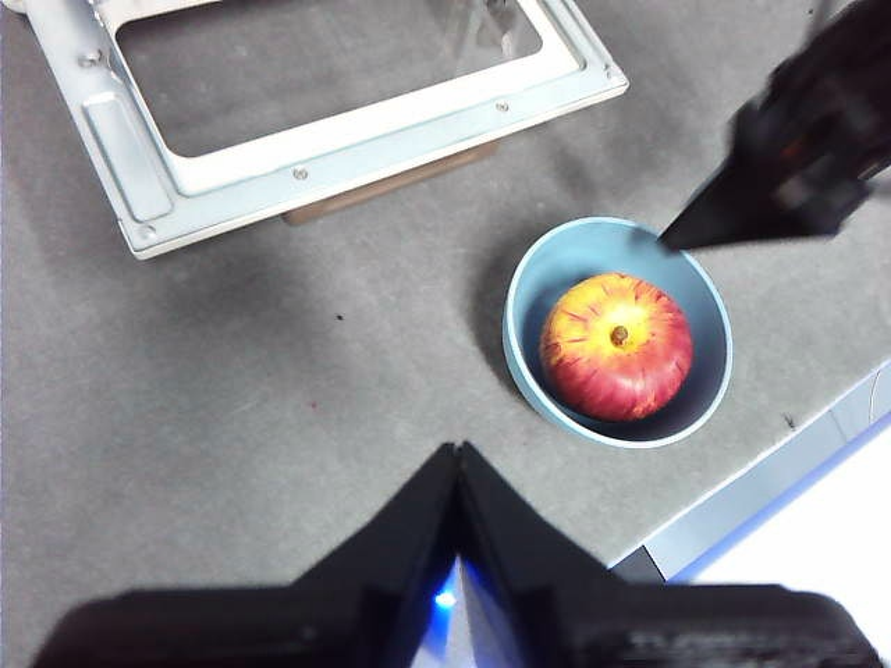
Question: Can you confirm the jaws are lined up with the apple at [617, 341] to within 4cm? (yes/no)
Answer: No

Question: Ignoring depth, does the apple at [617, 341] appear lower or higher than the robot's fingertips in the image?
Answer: Higher

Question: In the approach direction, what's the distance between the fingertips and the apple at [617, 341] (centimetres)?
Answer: 17.6cm

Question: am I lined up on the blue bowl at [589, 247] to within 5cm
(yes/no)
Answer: No

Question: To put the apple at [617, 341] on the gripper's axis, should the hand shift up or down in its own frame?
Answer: Down

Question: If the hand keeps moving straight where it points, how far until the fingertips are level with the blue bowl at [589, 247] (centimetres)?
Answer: 22.7cm

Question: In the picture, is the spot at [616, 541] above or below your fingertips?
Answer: Below

